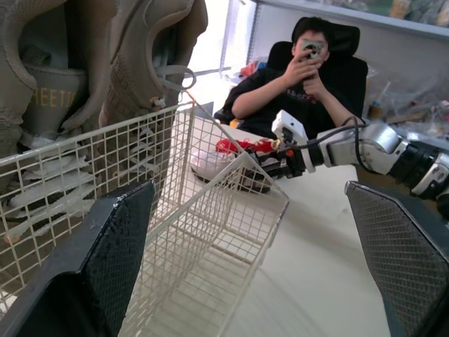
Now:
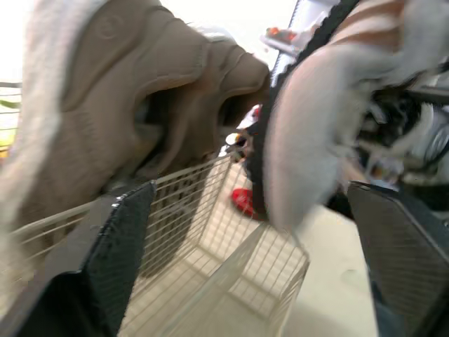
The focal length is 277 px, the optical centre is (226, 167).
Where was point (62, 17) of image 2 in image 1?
out of view
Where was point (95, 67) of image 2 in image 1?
out of view
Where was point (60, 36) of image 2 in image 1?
out of view
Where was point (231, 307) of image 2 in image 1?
[217, 258]
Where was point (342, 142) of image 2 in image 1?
moved
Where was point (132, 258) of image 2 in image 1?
on the gripper
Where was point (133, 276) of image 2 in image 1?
on the gripper
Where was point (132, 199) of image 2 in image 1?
on the gripper
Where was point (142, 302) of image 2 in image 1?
hidden
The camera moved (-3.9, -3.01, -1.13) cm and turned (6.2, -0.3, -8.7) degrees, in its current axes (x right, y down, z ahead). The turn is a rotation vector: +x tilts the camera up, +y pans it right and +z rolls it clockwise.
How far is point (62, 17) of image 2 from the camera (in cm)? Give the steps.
Same point in image 1: out of view, so can't triangulate
Depth by eye ≈ 14.8 cm
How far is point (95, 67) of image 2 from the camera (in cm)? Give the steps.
Same point in image 1: out of view, so can't triangulate
Depth by eye ≈ 14.9 cm
